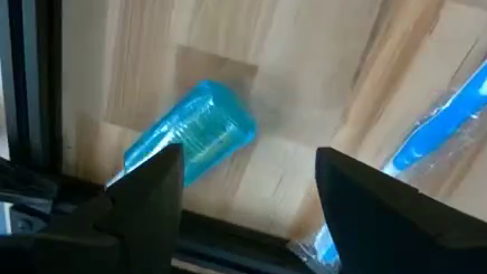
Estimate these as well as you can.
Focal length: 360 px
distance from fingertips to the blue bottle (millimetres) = 44
